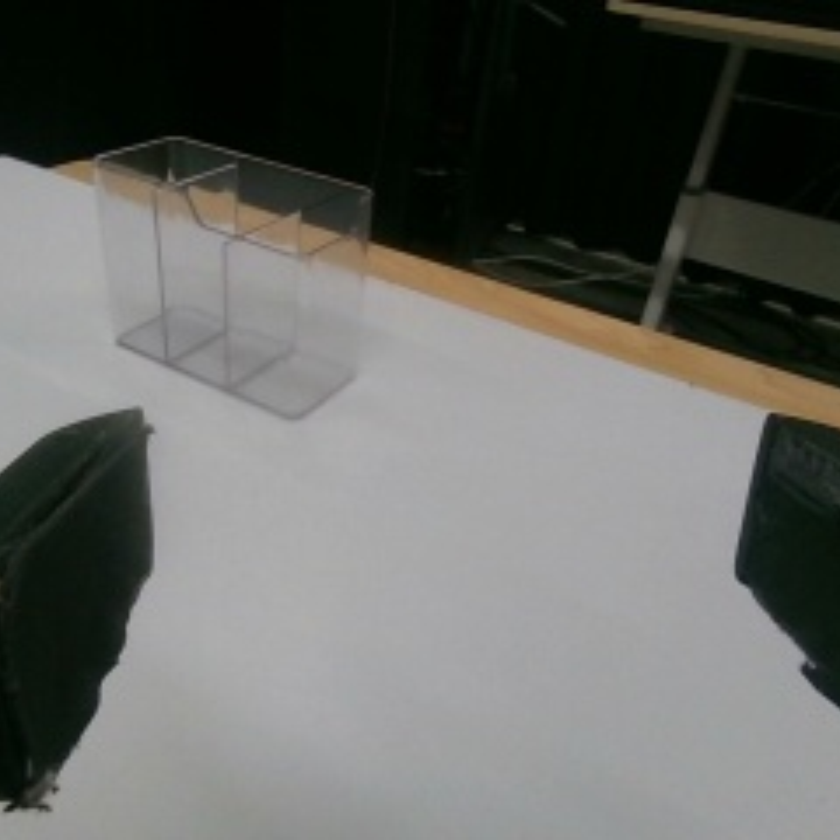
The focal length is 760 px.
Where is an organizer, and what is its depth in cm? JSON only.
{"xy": [271, 299], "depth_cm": 34.1}
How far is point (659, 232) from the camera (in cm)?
213.3
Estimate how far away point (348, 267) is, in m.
0.357
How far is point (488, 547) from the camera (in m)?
0.311
